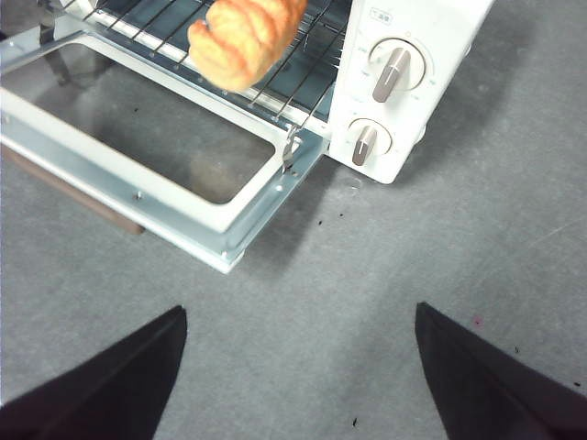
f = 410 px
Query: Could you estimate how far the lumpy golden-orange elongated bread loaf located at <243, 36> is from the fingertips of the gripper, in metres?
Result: It's 0.247 metres.
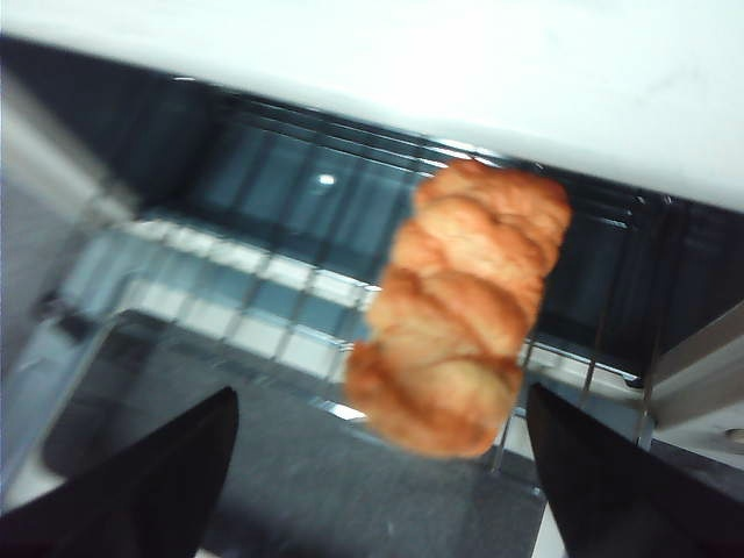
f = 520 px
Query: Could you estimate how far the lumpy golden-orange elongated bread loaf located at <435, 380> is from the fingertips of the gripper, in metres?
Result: It's 0.039 metres.
